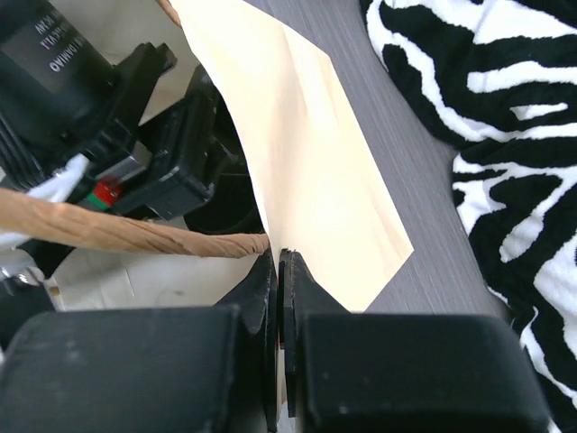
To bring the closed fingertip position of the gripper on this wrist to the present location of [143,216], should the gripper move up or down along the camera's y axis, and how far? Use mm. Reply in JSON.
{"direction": "up", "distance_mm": 18}

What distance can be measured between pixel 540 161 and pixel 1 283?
46.2 cm

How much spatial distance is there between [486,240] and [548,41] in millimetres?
237

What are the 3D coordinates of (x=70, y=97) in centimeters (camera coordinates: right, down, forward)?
(-7.9, -4.2, 12.5)

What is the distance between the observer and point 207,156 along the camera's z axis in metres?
0.13

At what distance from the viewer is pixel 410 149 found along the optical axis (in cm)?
48.2

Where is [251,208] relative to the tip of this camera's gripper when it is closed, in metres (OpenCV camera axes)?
(-0.023, -0.023, 0.088)

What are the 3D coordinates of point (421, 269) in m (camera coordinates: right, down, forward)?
(0.169, 0.068, 0.451)

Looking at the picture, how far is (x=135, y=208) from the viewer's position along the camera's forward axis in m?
0.12

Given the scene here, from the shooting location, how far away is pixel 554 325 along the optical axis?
16.64 inches

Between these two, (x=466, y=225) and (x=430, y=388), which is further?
(x=466, y=225)

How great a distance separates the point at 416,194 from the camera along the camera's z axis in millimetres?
470

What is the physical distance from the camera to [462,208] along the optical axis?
469mm

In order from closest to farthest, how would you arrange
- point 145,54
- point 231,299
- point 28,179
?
point 231,299, point 28,179, point 145,54

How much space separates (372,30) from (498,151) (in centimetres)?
23.8

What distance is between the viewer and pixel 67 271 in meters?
0.21

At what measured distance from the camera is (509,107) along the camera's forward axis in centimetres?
40.7

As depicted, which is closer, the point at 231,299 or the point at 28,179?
the point at 231,299

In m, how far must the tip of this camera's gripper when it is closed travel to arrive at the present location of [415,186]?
0.37

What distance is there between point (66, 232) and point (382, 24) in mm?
521

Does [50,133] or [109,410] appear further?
[50,133]

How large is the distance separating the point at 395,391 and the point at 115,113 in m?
0.12

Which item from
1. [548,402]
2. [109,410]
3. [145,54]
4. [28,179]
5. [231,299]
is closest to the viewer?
[109,410]

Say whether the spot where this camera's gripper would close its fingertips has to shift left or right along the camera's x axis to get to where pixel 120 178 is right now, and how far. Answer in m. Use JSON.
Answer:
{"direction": "left", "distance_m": 0.054}

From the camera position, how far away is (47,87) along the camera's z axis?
0.12 m

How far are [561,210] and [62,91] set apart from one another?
17.84 inches

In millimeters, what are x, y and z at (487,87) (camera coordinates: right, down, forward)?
(230, -149, 407)
